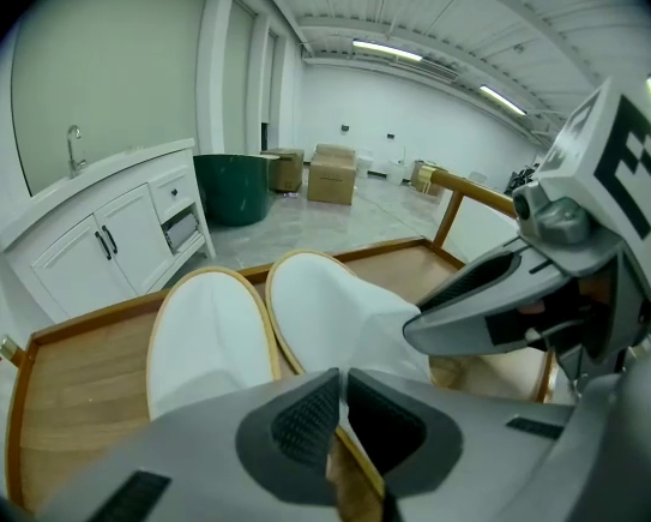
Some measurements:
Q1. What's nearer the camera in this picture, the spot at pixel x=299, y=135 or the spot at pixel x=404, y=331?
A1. spot at pixel x=404, y=331

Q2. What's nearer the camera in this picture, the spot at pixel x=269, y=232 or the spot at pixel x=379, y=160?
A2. spot at pixel x=269, y=232

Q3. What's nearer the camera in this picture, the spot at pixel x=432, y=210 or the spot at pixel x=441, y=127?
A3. spot at pixel x=432, y=210

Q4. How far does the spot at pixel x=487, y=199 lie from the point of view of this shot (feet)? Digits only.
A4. 0.7

